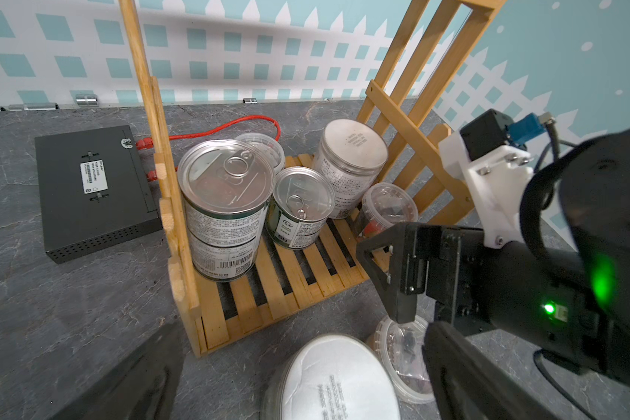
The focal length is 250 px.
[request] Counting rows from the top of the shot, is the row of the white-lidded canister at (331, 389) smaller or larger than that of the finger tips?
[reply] The row number is larger for the white-lidded canister at (331, 389).
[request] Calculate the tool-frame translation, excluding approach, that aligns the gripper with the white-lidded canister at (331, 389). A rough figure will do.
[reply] Shift 2 cm to the right and 9 cm down.
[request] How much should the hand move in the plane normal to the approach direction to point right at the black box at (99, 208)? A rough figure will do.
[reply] The alignment correction needed for the black box at (99, 208) in the gripper frame is 22 cm to the left and 4 cm down.
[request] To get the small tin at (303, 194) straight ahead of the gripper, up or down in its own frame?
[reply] To aim directly at the small tin at (303, 194), the end effector must shift, in its own frame, down.
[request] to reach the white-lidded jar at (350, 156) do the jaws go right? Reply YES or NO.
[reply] YES
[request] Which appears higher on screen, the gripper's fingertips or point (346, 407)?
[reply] In the photo, the gripper's fingertips appear higher than point (346, 407).
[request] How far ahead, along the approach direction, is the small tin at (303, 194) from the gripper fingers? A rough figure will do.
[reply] Around 20 cm to go.
